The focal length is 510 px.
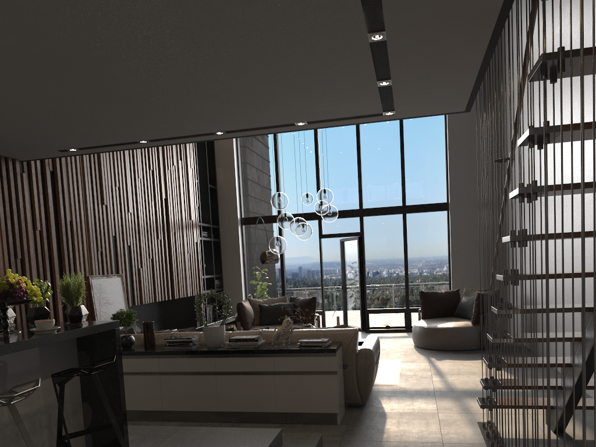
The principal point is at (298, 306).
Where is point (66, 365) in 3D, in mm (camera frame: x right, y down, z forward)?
(-1492, 379, 3284)

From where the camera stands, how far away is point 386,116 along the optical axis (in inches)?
167

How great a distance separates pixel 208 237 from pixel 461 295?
5.18 meters

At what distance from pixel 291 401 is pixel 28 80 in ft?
10.3

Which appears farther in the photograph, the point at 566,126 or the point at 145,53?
the point at 145,53

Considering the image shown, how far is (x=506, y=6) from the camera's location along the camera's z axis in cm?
247

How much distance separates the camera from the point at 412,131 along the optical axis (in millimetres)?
10065

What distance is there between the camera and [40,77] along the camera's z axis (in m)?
3.04

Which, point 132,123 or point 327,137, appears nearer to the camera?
point 132,123

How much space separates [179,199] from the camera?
340 inches

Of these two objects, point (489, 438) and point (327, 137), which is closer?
point (489, 438)

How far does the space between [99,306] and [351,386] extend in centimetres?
331

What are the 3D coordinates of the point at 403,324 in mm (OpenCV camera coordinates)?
(2161, 369, 10420)

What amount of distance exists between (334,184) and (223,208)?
93.9 inches

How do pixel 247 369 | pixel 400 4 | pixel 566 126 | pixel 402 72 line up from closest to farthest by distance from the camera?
1. pixel 566 126
2. pixel 400 4
3. pixel 402 72
4. pixel 247 369

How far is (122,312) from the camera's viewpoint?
512 cm

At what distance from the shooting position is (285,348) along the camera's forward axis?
463 cm

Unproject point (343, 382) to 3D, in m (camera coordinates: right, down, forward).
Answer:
(0.45, 0.75, 4.98)

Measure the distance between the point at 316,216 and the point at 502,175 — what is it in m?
3.63

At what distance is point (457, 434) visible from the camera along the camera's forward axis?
13.7 ft

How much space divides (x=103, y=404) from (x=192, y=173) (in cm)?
686

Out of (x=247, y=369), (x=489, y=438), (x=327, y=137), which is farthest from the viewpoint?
(x=327, y=137)

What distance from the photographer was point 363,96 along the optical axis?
369cm
